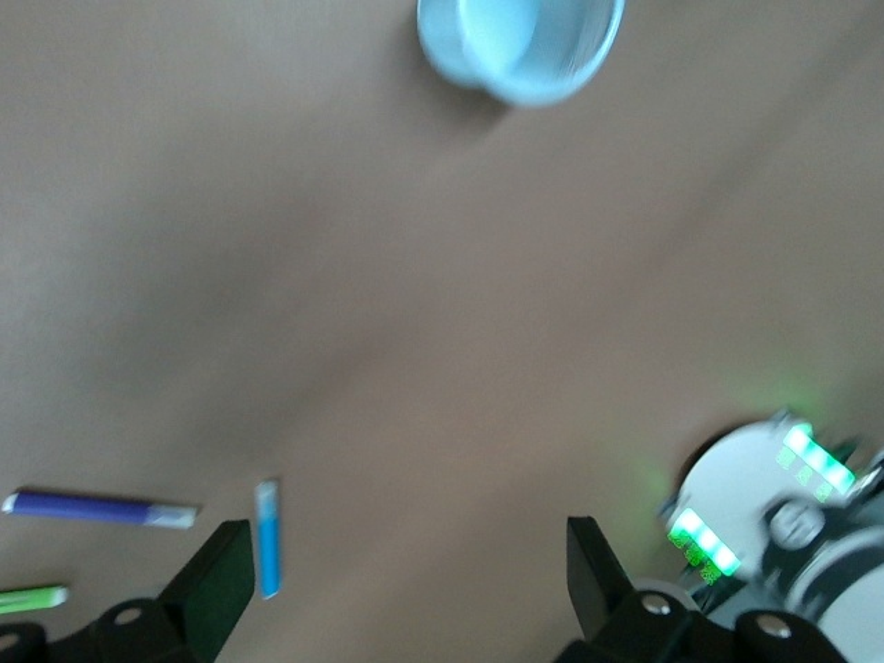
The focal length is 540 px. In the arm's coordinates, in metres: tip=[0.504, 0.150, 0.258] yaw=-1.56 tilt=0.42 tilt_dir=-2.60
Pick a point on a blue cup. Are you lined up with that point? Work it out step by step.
Blue cup: at (529, 51)
Where the gripper would land: (345, 255)
Offset right in the image ≈ 0.130 m
Offset up in the image ≈ 0.131 m
Image right, in the arm's axes = (cos(yaw), sin(yaw)) = (cos(-1.56), sin(-1.56)) = (0.011, -1.000)
Image up, in the arm's axes = (-sin(yaw), cos(yaw)) = (1.000, 0.011)
Move = offset right × image right + offset up × image up = 0.130 × (0.011, -1.000) + 0.131 × (1.000, 0.011) = (0.132, -0.129) m
New position = tip + move = (0.504, 0.150) + (0.132, -0.129) = (0.636, 0.021) m
Distance to move = √(0.132² + (-0.129)²) = 0.185 m
Lined up (within 0.02 m)? 0.185 ≥ 0.02, so no
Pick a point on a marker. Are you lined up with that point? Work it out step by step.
Marker: at (268, 489)
Where the gripper would land: (345, 255)
Offset right in the image ≈ -0.085 m
Offset up in the image ≈ -0.202 m
Image right, in the arm's axes = (cos(yaw), sin(yaw)) = (cos(-1.56), sin(-1.56)) = (0.011, -1.000)
Image up, in the arm's axes = (-sin(yaw), cos(yaw)) = (1.000, 0.011)
Move = offset right × image right + offset up × image up = -0.085 × (0.011, -1.000) + (-0.202) × (1.000, 0.011) = (-0.203, 0.083) m
New position = tip + move = (0.504, 0.150) + (-0.203, 0.083) = (0.301, 0.233) m
Distance to move = √((-0.203)² + 0.083²) = 0.219 m
Lined up (within 0.02 m)? 0.219 ≥ 0.02, so no
